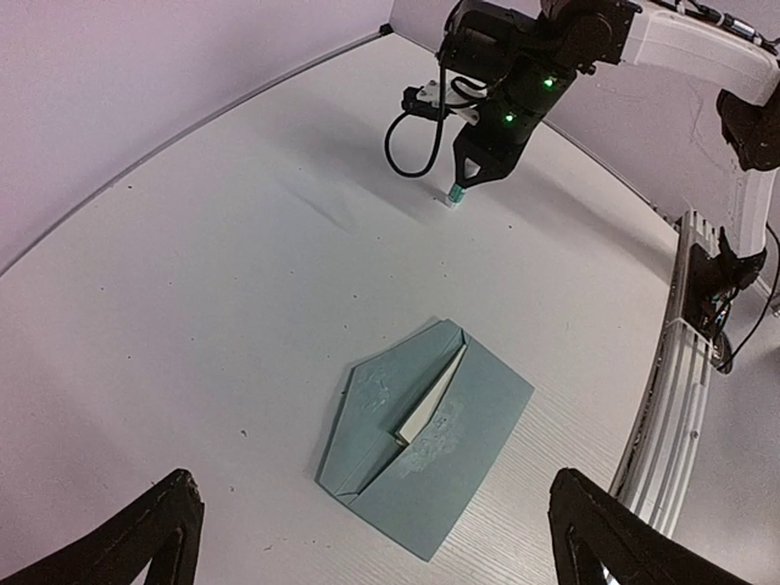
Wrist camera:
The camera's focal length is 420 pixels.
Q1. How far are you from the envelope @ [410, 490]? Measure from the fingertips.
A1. 297 millimetres, roughly.

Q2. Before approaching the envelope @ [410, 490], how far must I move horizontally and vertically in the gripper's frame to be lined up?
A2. It's 29 millimetres to the right and 237 millimetres down in the gripper's frame.

